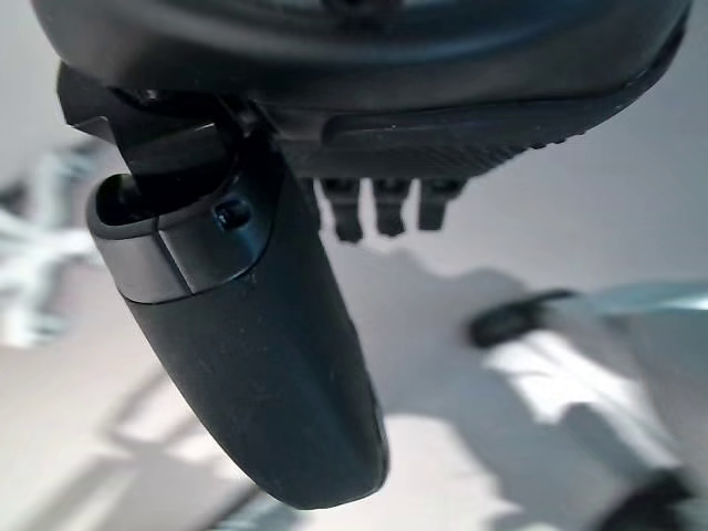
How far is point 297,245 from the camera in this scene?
0.196 ft

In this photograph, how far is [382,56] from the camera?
0.139 ft

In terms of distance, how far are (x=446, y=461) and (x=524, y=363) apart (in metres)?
0.208

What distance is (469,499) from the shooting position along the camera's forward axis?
54.0cm

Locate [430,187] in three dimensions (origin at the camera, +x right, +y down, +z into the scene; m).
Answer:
(0.032, -0.037, 0.136)

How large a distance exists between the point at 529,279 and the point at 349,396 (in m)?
0.578

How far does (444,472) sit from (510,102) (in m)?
0.622

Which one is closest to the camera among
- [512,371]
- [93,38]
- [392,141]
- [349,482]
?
[93,38]

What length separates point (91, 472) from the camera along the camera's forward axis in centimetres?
69.6

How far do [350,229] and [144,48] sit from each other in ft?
0.391

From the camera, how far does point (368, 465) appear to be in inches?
3.70

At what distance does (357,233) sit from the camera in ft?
0.536

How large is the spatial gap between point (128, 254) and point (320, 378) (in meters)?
0.041

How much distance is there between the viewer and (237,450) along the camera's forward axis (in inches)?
3.02

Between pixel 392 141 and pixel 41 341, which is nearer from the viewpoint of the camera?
pixel 392 141

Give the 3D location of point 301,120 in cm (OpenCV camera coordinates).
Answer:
(-0.9, -2.7, 5.8)

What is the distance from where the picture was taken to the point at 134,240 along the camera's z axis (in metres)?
0.050

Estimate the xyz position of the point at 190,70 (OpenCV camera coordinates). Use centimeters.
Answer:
(-2.0, -2.6, 4.2)

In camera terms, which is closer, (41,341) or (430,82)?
(430,82)

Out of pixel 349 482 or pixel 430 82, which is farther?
pixel 349 482

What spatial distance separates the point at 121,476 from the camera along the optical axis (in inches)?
26.85

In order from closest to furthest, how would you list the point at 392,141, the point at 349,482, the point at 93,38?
the point at 93,38
the point at 392,141
the point at 349,482

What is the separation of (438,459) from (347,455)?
55.4 centimetres
